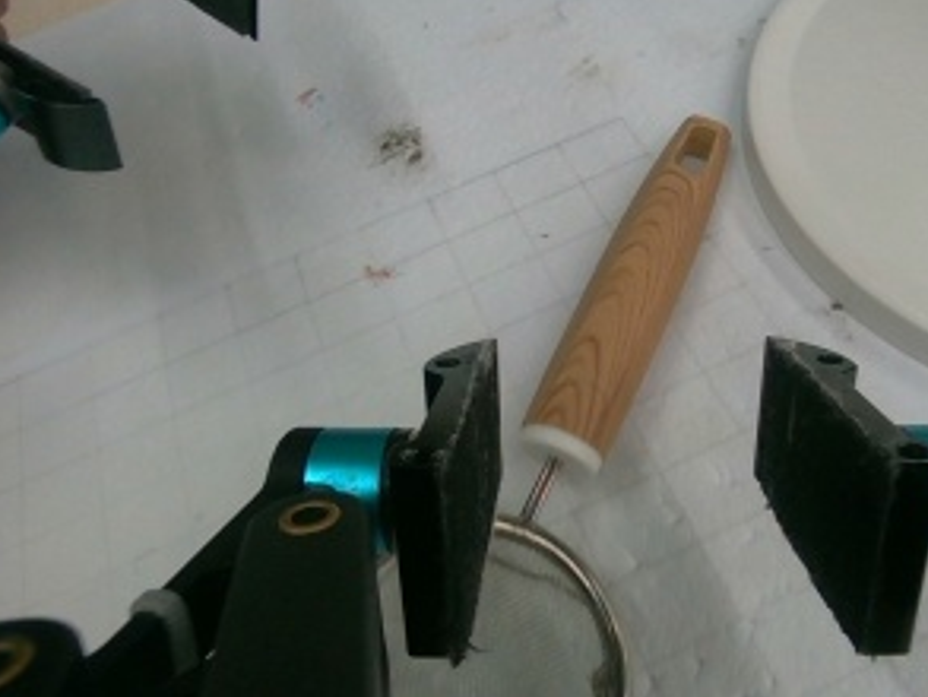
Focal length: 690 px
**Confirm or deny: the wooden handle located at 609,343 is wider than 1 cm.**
Yes

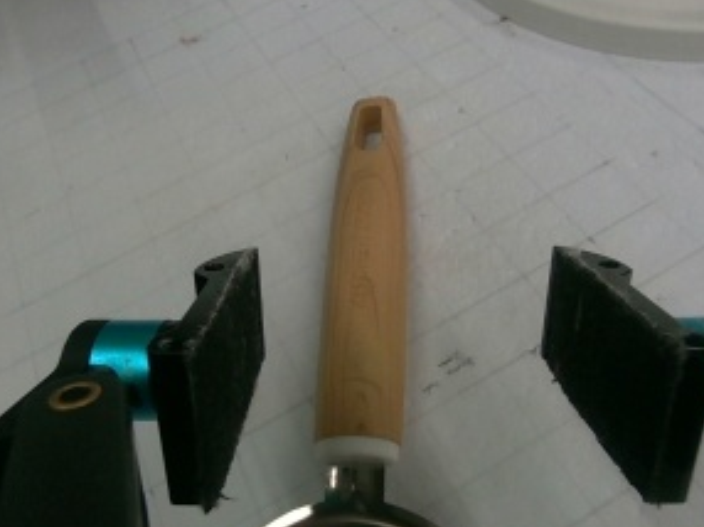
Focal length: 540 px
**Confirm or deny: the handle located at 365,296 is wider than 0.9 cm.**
Yes

